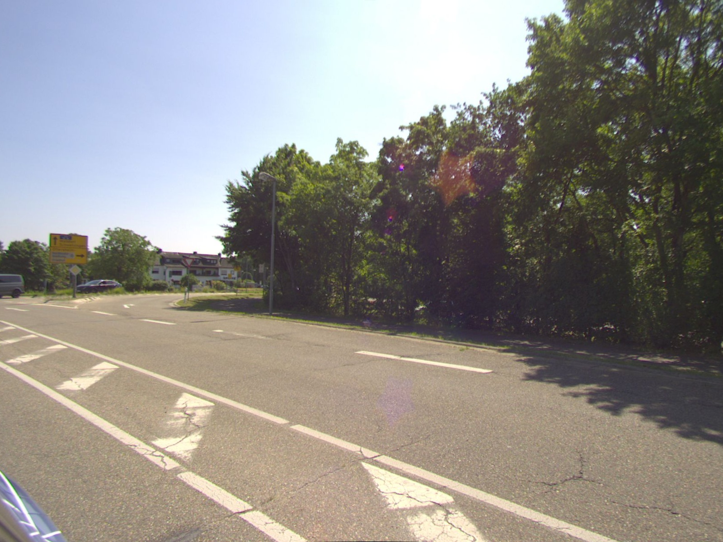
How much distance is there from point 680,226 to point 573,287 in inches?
125

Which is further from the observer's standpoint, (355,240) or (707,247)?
(355,240)

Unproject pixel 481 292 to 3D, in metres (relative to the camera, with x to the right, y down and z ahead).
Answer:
(4.38, 0.77, 16.39)

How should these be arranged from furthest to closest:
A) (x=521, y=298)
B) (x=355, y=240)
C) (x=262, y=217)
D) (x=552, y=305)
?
(x=262, y=217), (x=355, y=240), (x=521, y=298), (x=552, y=305)

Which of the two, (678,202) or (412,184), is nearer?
(678,202)

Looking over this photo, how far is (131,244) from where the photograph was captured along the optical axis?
2973 inches

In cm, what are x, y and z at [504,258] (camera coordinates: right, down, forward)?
(512, -43, 1604)

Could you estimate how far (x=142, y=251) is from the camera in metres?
78.6

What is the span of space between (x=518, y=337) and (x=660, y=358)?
4923 millimetres

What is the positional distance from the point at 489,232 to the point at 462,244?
1.14 metres

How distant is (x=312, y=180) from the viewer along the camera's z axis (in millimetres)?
28195

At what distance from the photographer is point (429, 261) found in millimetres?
19075

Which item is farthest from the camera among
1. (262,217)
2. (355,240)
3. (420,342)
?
(262,217)

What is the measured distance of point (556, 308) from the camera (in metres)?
14.2

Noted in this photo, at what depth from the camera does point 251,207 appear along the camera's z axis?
30378mm

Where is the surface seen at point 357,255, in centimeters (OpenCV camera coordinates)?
(-21, -85, 2545)

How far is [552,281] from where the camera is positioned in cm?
1418

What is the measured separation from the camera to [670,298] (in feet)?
38.9

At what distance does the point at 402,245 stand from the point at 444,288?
5.67 meters

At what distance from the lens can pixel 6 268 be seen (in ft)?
259

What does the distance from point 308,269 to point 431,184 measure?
1116 centimetres

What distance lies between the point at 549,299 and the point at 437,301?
5024 millimetres

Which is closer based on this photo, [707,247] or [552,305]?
[707,247]
